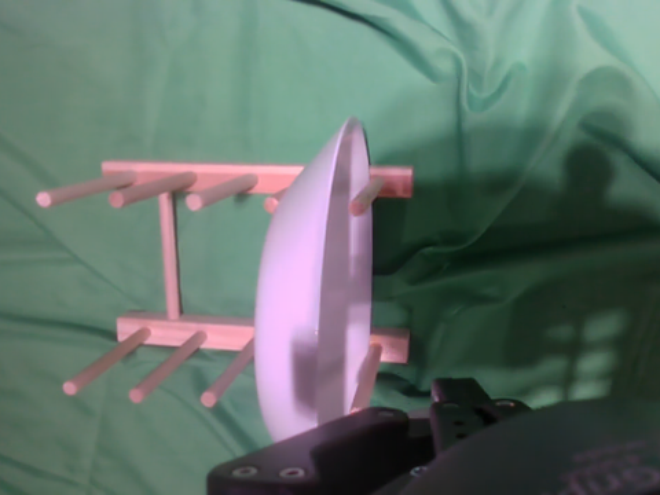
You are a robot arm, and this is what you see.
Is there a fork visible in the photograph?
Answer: No, there is not.
Estimate how far from the lens the surface at column 8, row 222 is.
Answer: 0.468m.
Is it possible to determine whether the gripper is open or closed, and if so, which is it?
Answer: It cannot be clearly determined.
Find the depth of the surface at column 263, row 235.
Answer: 0.438m.
Tell me which of the surface at column 454, row 348 and the surface at column 611, row 37 is more distant from the lens.
Answer: The surface at column 454, row 348.
Distance of the dish seen at column 312, row 292 from the lens?
Answer: 0.231m.
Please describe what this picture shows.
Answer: The picture shows a pale dish standing upright in a pinkish wooden rack with pegs, set on a green cloth, with part of a dark gripper visible at the lower edge.
